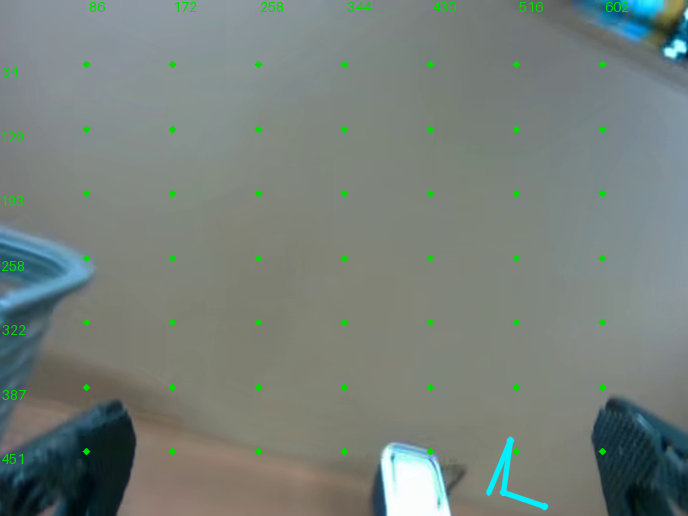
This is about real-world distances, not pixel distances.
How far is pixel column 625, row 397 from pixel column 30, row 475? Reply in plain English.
Just about 89.2cm.
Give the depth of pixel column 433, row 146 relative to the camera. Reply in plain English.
Close to 65.7cm.
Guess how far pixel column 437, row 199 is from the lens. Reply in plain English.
Maybe 67.2cm.
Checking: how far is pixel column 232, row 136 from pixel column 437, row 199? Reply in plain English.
Estimated: 29.9cm.
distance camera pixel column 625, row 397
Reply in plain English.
The camera is 76.1cm from pixel column 625, row 397.
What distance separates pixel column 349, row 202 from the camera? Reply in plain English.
It's 66.2cm away.
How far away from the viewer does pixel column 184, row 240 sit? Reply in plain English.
About 65.4cm from the camera.
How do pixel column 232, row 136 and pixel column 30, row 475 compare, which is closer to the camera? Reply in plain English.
I'd say pixel column 30, row 475.
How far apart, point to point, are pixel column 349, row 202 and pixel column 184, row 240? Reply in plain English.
Roughly 23.4cm.
